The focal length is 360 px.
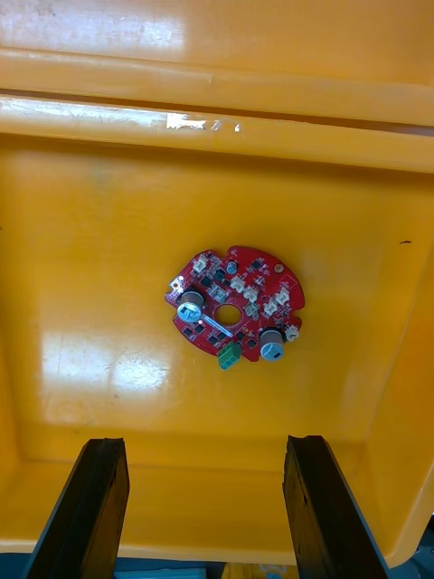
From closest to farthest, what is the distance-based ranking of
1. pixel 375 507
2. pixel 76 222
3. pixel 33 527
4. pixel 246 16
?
1. pixel 246 16
2. pixel 76 222
3. pixel 33 527
4. pixel 375 507

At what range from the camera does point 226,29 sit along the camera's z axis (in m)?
0.19

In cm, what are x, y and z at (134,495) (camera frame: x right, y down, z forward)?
(-6.2, 18.0, 29.6)

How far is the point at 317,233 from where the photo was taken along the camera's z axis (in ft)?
0.77

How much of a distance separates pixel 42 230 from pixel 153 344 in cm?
11.1

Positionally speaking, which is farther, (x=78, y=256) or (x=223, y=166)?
(x=78, y=256)

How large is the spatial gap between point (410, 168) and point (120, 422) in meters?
0.27

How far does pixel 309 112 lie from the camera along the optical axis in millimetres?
150

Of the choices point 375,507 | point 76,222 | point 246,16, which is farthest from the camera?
point 375,507

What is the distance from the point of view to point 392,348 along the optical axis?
10.63 inches

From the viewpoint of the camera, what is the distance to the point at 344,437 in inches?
11.99

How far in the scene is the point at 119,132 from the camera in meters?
0.15

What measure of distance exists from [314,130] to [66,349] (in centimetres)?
22.6

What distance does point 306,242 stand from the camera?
0.777 feet

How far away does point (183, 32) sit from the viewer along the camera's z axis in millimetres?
193

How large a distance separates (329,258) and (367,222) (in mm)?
33

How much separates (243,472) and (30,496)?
180 millimetres

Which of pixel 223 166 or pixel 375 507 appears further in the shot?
pixel 375 507

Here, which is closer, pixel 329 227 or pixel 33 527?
pixel 329 227

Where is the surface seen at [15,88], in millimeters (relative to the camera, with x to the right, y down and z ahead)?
(-80, -80, 146)

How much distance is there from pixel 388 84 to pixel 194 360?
209mm

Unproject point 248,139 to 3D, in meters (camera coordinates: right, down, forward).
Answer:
(0.017, -0.061, 0.154)

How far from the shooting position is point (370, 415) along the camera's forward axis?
295mm
